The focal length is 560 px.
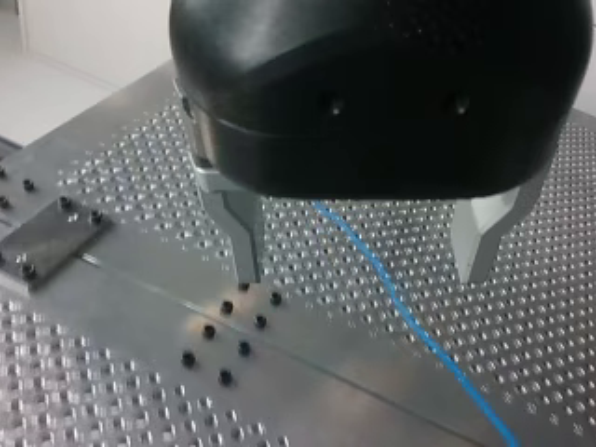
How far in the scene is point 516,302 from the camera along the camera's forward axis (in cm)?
54.2

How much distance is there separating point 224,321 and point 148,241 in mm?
106

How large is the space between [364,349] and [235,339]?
105 millimetres

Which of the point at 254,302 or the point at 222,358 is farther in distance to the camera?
the point at 254,302

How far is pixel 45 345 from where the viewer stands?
398mm

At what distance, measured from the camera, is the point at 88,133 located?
0.59 meters

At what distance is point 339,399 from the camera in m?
0.42

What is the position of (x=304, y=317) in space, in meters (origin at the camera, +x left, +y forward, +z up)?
(-0.005, 0.468, -0.078)

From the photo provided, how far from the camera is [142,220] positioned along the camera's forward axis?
1.682 ft

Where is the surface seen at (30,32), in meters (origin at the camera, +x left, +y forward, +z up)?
(0.863, 1.892, 0.617)

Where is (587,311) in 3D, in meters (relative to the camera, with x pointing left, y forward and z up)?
(-0.289, 0.554, -0.088)

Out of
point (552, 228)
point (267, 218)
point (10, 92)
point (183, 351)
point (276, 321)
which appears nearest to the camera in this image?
point (183, 351)

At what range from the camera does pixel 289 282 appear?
1.627 ft

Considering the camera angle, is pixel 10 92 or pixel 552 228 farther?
pixel 10 92

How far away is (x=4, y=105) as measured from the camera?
1717 mm

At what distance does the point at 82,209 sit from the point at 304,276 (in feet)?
0.66

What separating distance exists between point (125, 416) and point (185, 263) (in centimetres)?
14.7

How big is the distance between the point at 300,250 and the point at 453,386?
18.1 cm

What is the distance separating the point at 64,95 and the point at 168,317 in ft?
5.22

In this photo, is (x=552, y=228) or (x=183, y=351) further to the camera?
(x=552, y=228)

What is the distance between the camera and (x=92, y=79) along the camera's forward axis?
1902 mm

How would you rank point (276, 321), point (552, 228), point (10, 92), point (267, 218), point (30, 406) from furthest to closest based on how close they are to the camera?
point (10, 92), point (552, 228), point (267, 218), point (276, 321), point (30, 406)

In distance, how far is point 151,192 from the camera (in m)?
0.54
